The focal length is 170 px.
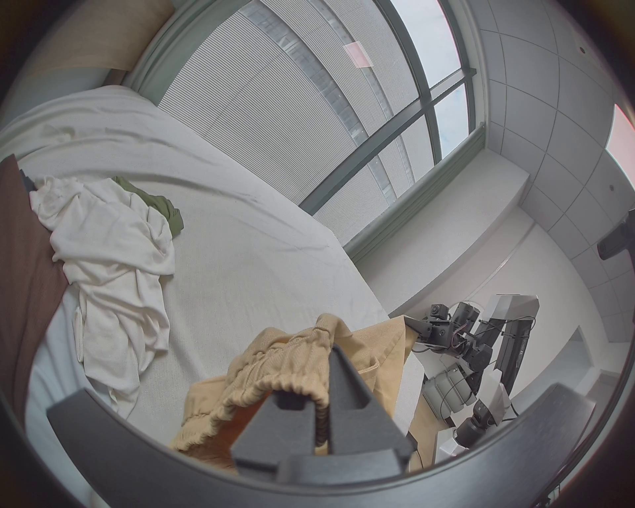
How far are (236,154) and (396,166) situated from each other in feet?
4.838

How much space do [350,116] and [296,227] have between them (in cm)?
103.2

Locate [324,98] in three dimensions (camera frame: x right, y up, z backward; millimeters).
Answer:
(53, 1089, -946)

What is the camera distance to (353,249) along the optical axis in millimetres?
1974

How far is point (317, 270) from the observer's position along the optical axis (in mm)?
706

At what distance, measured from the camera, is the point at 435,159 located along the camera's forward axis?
172.3 centimetres

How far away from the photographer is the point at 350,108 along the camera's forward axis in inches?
41.92

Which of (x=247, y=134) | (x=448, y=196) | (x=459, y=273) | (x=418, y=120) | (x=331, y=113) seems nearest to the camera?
(x=247, y=134)

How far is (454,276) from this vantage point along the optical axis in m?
2.156

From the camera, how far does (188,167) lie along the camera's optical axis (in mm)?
425

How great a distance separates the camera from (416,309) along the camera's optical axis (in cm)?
229.8

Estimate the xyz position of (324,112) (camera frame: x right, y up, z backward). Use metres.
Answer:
(0.060, 1.021, -1.028)

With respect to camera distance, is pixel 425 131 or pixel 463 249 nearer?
pixel 425 131

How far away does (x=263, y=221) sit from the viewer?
62.3cm

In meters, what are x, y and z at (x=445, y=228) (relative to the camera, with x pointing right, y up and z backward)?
(1.597, 0.316, -1.822)

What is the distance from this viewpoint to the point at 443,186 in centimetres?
186.7

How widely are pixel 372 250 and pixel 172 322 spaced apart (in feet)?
7.140

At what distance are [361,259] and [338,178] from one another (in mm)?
1132

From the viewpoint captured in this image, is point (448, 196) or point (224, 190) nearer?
point (224, 190)

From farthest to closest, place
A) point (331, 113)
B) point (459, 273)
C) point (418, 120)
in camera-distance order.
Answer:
point (459, 273)
point (418, 120)
point (331, 113)

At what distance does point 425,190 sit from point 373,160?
863 millimetres

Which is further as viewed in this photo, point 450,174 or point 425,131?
point 450,174

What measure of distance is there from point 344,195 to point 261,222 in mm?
1161
